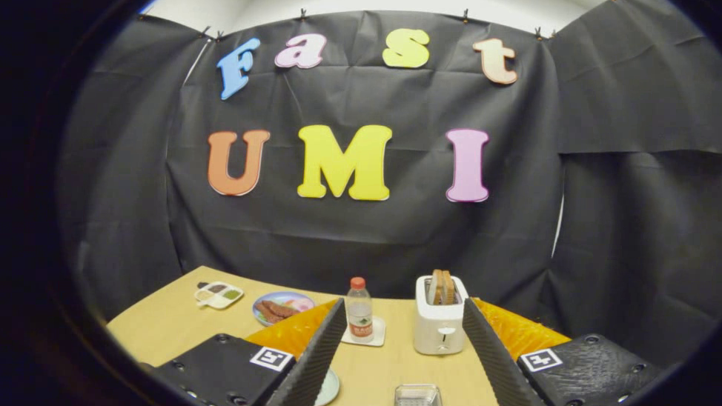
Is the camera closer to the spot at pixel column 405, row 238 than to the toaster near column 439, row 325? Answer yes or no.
No.
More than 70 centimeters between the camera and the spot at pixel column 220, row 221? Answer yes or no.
Yes.
